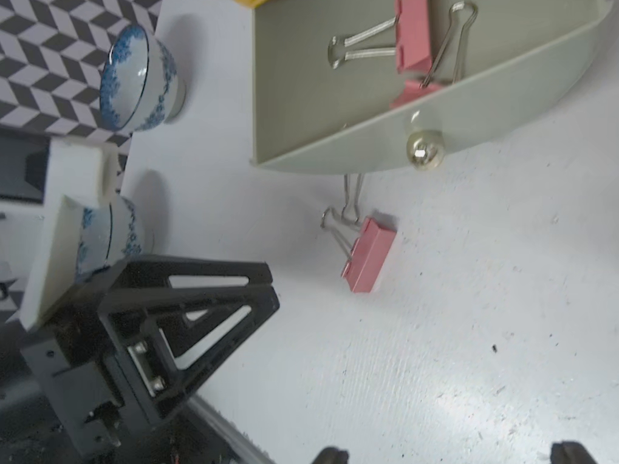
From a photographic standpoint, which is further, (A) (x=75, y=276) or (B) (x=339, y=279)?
(B) (x=339, y=279)

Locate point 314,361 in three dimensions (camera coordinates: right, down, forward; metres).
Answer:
(0.008, 0.097, 0.339)

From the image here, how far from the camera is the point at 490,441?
23.3 centimetres

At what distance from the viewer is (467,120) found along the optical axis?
0.211 meters

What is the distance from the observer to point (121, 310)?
8.66 inches

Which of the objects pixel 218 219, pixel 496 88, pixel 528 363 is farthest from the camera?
pixel 218 219

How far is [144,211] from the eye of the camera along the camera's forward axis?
1.850 feet

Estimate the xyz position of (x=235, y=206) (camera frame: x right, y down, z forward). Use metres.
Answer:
(-0.067, -0.023, 0.436)

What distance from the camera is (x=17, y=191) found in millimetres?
222

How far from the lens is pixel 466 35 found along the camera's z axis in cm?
25.0

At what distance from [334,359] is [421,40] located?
22.7 centimetres

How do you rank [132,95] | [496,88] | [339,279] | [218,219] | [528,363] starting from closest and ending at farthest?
[496,88] < [528,363] < [339,279] < [218,219] < [132,95]

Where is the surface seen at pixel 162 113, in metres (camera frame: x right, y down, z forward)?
(-0.161, -0.129, 0.527)

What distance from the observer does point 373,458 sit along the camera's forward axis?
29.2 centimetres

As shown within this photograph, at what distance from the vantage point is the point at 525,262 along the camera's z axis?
0.225 meters

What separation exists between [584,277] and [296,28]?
247mm

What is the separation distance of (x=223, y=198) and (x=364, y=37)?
0.217m

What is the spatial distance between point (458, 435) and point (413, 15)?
25.7cm

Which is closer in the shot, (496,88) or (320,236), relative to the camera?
(496,88)

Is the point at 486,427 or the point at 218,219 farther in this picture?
the point at 218,219

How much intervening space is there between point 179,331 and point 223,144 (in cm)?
25.0

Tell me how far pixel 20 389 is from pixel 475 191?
10.19 inches

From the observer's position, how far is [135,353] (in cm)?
22.1
